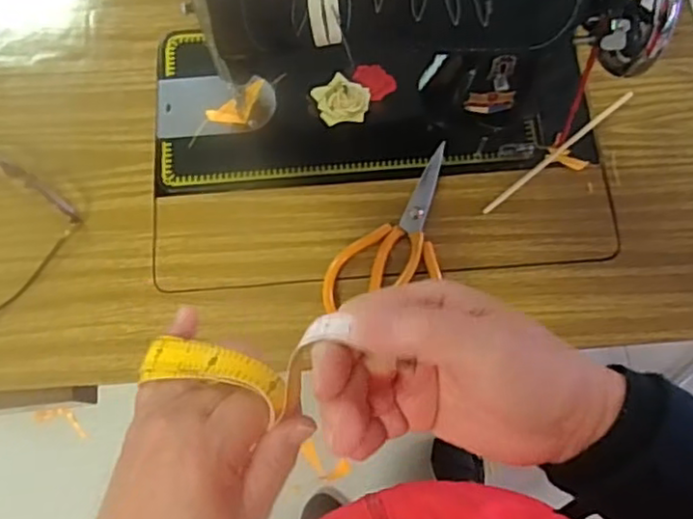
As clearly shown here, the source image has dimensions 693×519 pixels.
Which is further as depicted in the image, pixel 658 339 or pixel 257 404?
pixel 658 339

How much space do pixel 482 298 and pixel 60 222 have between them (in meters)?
0.45

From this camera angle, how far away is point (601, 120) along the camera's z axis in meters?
0.62

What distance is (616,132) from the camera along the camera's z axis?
61.3 cm

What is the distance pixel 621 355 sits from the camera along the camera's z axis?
1.27 meters

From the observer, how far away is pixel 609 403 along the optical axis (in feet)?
0.90

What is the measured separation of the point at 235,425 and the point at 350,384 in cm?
6.3

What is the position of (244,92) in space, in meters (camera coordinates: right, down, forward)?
(-0.099, -0.162, 0.623)

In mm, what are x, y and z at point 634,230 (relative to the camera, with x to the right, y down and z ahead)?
(259, -27, 593)

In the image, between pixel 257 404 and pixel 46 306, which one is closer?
pixel 257 404

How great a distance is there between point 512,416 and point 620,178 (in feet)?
1.32

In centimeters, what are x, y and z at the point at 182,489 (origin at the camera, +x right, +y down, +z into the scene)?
(-7.1, 9.8, 28.7)

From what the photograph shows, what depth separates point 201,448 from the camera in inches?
11.32

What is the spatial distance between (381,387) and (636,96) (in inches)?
18.49

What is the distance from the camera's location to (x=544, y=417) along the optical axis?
0.27 m

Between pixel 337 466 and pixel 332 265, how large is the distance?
0.74m

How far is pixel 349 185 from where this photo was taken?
2.054 feet

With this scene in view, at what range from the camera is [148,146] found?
2.019 ft

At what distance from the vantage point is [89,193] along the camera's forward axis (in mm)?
601

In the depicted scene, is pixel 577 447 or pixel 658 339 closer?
pixel 577 447

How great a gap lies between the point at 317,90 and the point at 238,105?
78 mm
